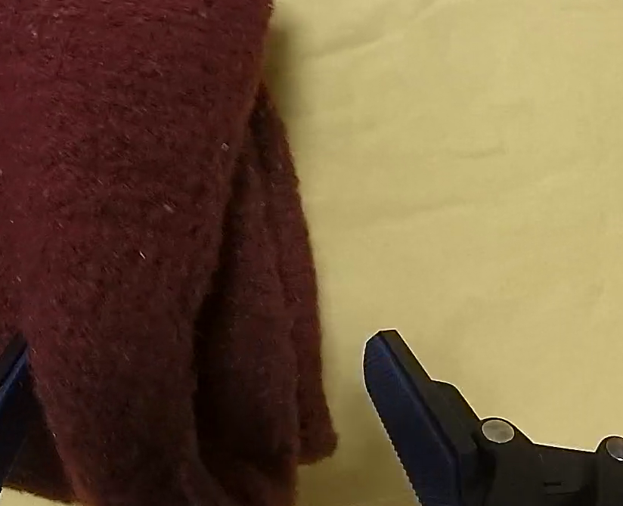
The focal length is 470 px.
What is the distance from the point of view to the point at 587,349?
185 mm

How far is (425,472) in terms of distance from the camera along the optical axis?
0.260ft

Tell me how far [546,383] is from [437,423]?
0.436ft

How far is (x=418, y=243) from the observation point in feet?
0.592

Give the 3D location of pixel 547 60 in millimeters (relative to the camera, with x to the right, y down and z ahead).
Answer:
(122, -90, 198)

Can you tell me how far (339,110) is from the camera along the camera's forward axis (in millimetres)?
182

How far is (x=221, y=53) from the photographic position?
0.105 meters

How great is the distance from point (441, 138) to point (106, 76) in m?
0.137

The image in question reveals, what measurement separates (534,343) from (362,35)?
150 mm

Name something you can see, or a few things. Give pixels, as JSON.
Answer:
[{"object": "garment", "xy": [24, 160]}]

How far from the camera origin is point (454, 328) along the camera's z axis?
179mm

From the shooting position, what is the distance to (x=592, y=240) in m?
0.191

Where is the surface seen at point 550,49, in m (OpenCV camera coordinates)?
(0.127, -0.096, 0.199)

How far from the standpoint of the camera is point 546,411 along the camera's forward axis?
18.0 centimetres

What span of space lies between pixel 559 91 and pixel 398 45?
8.6 cm
